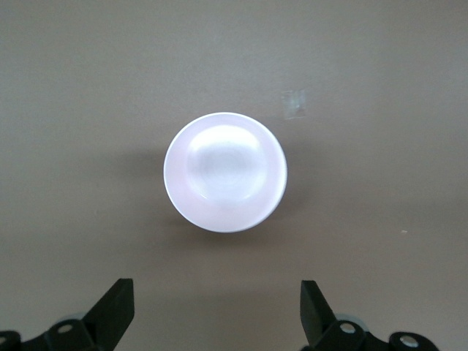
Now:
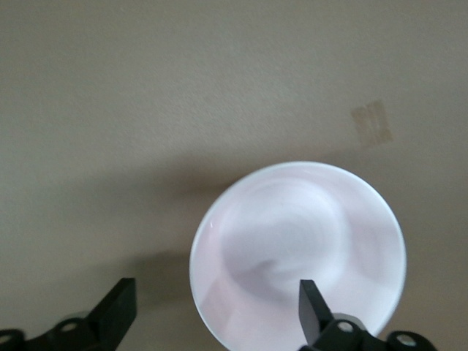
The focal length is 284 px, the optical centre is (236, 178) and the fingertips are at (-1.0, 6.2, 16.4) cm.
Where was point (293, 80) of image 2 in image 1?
[250, 66]
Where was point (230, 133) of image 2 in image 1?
[205, 92]
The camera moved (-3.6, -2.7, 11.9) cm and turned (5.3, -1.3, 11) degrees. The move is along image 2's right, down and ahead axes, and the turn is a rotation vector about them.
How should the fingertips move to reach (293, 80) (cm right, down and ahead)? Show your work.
Same point in image 1: (250, 66)
Lens distortion: small
With the camera's turn undone = (250, 66) rotated by (-5.3, 1.3, -11) degrees = (237, 94)
Shift in x = 237 - 293 = -56 px
Pixels from centre = 237 - 236 = 1 px
Depth = (focal length · move right - pixels from centre · move ahead) / shift = (284 · (-3.6) - 1 · 11.9) / (-56) = (-1022.4 - 11.9) / (-56) = -1034.3 / (-56) = 18.5 cm
Right of the camera = (x - centre x) · depth / focal length = (293 - 236) · 18.5 / 284 = 3.7 cm
Down from the camera = (y - centre y) · depth / focal length = (80 - 178) · 18.5 / 284 = -6.4 cm
From the fingertips = (right, down, depth) - fingertips = (3.7, -6.4, 18.5) - (-1.0, 6.2, 16.4) = (4.7, -12.6, 2.1) cm
If I closed now, would that point be between the fingertips? no
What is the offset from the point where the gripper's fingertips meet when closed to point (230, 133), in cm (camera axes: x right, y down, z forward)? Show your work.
Same point in image 1: (205, 92)
Lens distortion: small
With the camera's turn undone = (205, 92) rotated by (-5.3, 1.3, -11) degrees = (199, 127)
Shift in x = 199 - 230 = -31 px
Pixels from centre = 199 - 236 = -37 px
Depth = (focal length · move right - pixels from centre · move ahead) / shift = (284 · (-3.6) - (-37) · 11.9) / (-31) = (-1022.4 - (-440.3)) / (-31) = -582.1 / (-31) = 18.8 cm
Right of the camera = (x - centre x) · depth / focal length = (230 - 236) · 18.8 / 284 = -0.4 cm
Down from the camera = (y - centre y) · depth / focal length = (133 - 178) · 18.8 / 284 = -3.0 cm
From the fingertips = (right, down, depth) - fingertips = (-0.4, -3.0, 18.8) - (-1.0, 6.2, 16.4) = (0.6, -9.2, 2.4) cm
If I closed now, would that point be between the fingertips? no
